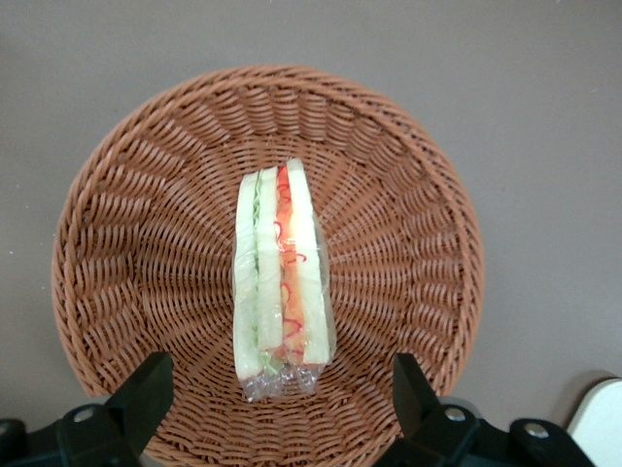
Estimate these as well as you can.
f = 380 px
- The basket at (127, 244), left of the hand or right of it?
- left
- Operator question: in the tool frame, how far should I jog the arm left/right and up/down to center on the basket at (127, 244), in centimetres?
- left by 12.7 cm; up by 2.7 cm
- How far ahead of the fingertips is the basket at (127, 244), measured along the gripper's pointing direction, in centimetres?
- 12.7 cm
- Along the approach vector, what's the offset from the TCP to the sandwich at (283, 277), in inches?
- 1.8 in
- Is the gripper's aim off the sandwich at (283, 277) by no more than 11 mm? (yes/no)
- no
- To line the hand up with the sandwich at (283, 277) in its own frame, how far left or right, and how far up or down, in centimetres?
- left by 0.4 cm; up by 2.4 cm
